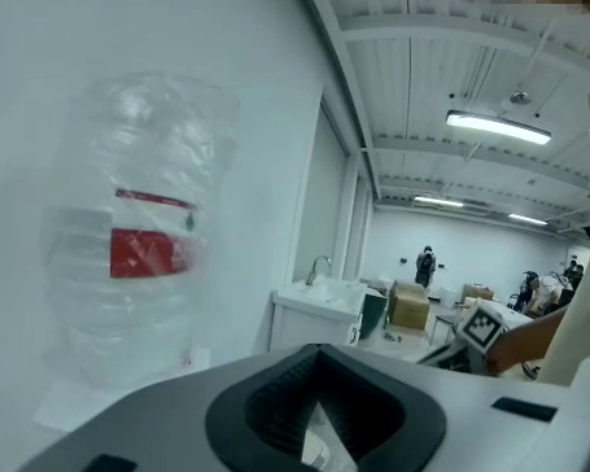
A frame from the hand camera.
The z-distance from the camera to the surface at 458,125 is 152.1 centimeters.
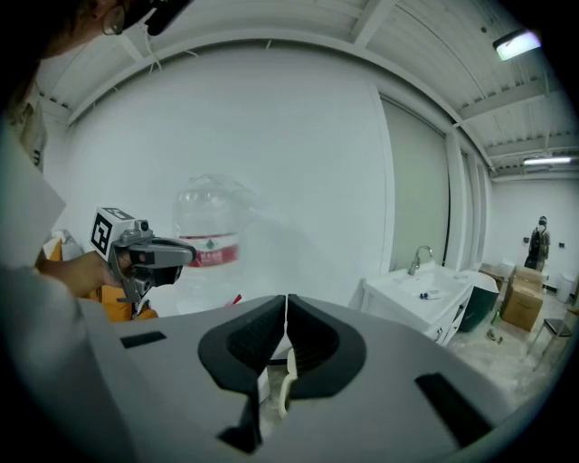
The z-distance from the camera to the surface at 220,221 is 42.2 centimeters.
